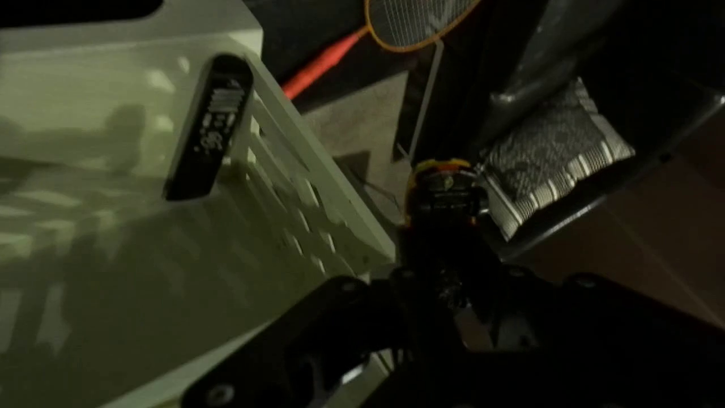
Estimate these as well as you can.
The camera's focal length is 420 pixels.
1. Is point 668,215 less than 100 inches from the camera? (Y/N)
Y
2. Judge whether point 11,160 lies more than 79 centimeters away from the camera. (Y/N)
N
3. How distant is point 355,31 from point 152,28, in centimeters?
around 31.9 centimeters
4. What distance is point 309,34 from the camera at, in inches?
around 23.9 inches
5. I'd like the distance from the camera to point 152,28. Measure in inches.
around 16.1 inches
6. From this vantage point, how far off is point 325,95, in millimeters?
around 729 millimeters
